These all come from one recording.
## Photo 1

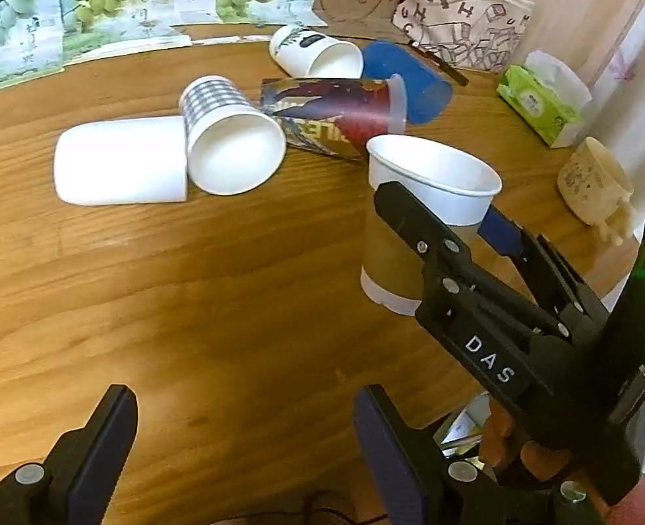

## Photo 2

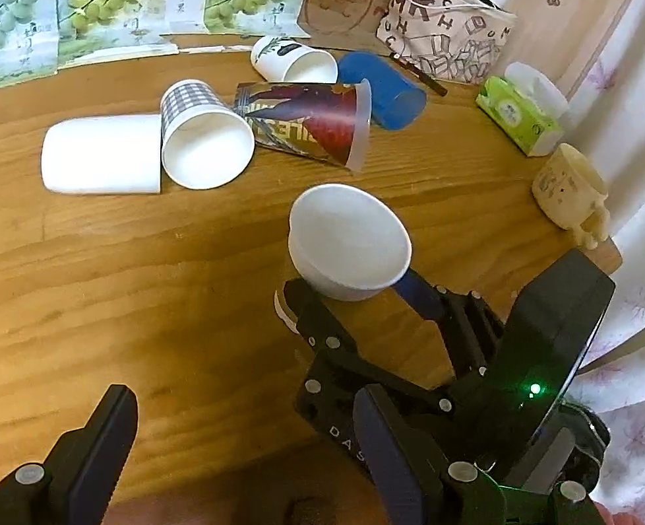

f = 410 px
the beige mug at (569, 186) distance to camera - 0.44 m.
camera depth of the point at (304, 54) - 0.38 m.
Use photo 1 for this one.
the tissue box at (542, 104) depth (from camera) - 0.53 m.
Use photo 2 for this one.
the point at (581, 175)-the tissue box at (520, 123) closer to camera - The point at (581, 175).
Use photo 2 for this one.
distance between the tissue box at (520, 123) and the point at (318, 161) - 0.39 m.
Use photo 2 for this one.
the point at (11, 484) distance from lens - 0.06 m.
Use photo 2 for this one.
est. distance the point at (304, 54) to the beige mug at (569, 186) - 0.35 m.
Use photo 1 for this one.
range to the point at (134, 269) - 0.25 m.
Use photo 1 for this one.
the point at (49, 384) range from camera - 0.19 m.
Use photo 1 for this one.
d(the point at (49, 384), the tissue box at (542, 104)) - 0.68 m.
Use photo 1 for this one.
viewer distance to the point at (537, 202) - 0.45 m.
